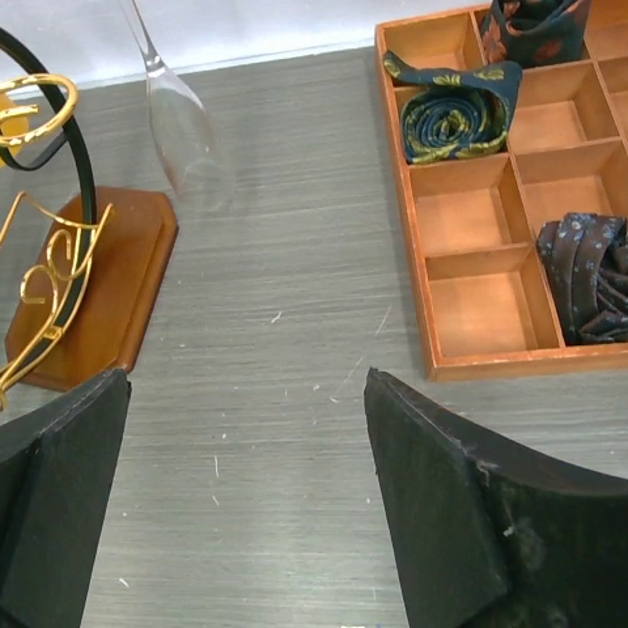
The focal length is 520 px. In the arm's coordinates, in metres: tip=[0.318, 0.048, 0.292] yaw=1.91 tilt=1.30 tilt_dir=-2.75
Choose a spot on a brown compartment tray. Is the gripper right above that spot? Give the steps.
Brown compartment tray: pixel (475, 215)
Going straight down, the gripper lands at: (320, 487)
Gap right in the image ≈ 0.149 m
Gap up in the image ≈ 0.222 m
Image right, in the arm's axes = (cos(yaw), sin(yaw)) = (cos(1.91), sin(1.91)) = (-0.333, 0.943)
Image up, in the arm's axes = (-sin(yaw), cos(yaw)) = (-0.943, -0.333)
Move = gap right · image right + gap up · image up = 0.149 · (-0.333, 0.943) + 0.222 · (-0.943, -0.333) = (-0.259, 0.067) m
Target = tip + move = (0.318, 0.048) + (-0.259, 0.067) = (0.059, 0.115) m
Distance to move = √((-0.259)² + 0.067²) = 0.268 m
Lined up (within 0.02 m)? 0.268 ≥ 0.02, so no
